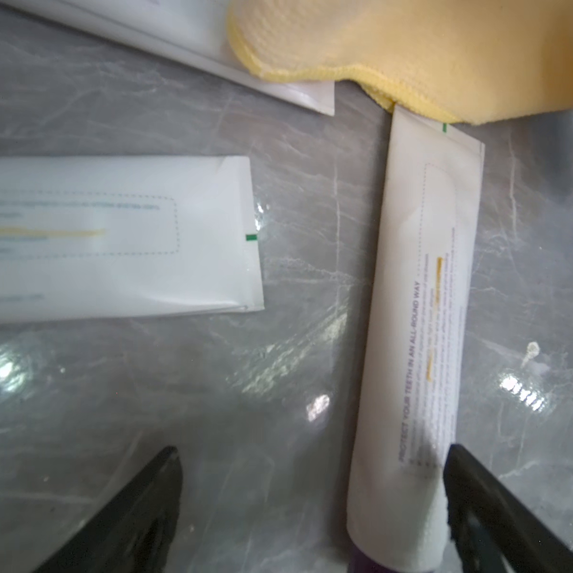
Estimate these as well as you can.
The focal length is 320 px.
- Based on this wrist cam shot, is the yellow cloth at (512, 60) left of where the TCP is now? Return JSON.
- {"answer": false}
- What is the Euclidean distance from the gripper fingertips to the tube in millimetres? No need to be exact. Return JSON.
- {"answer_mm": 54}
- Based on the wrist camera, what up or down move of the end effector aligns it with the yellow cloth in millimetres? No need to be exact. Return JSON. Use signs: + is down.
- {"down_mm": -103}
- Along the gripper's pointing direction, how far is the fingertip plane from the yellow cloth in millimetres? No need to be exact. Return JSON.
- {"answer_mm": 76}
